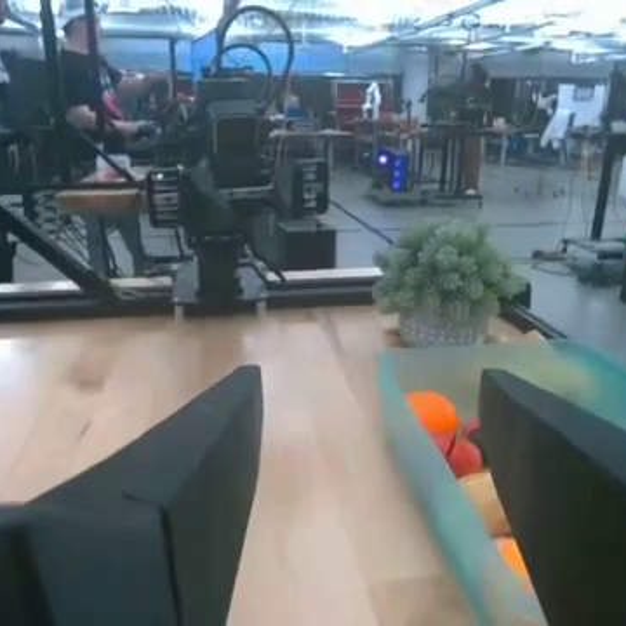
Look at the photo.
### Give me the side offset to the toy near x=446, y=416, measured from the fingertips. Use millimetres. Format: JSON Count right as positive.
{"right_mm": 91}

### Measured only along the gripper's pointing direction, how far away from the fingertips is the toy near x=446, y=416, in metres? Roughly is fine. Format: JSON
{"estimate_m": 0.29}

